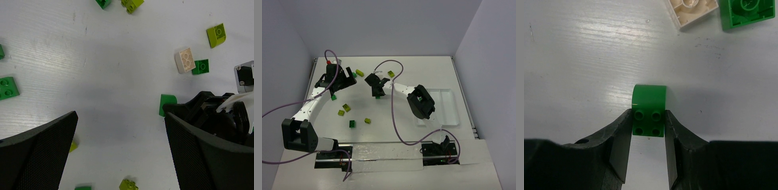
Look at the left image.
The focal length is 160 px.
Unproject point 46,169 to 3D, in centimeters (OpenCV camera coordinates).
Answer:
(-4.9, 4.5, 9.4)

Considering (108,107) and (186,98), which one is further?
(186,98)

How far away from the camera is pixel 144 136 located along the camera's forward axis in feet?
1.119

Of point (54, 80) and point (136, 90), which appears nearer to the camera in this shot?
point (54, 80)

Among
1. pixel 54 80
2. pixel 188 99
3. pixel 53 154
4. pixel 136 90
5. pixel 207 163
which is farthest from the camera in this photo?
pixel 188 99

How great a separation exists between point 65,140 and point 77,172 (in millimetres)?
215

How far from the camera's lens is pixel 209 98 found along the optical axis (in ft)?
0.690

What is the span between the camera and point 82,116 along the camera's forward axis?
29.2 centimetres

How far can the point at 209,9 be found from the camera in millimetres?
363

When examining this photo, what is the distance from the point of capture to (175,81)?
35.3 centimetres

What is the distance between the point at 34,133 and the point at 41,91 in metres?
0.199

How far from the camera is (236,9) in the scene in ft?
1.282

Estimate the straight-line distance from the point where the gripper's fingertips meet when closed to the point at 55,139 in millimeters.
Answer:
62

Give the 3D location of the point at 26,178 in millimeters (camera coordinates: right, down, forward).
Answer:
(-50, 41, 77)

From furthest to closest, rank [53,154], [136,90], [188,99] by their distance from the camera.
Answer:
[188,99], [136,90], [53,154]

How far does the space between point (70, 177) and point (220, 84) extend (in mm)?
412

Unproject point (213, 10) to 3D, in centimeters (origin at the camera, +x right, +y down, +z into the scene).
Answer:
(20.9, -20.5, 36.7)

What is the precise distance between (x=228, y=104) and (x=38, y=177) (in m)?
0.219

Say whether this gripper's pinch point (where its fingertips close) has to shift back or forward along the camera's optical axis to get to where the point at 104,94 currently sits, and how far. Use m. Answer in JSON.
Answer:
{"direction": "forward", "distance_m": 0.152}

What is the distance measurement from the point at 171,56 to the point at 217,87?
163 millimetres

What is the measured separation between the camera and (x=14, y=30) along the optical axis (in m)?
0.241

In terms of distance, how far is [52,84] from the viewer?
268 millimetres

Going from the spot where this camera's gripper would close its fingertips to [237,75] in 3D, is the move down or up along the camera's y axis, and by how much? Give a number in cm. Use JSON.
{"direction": "up", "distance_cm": 4.3}

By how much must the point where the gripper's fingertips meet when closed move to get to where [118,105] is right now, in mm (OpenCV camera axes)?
(-10, 1, 164)

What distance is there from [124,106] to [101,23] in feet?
0.539

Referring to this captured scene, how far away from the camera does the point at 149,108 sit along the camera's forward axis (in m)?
0.338

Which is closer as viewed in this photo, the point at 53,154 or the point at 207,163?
the point at 207,163
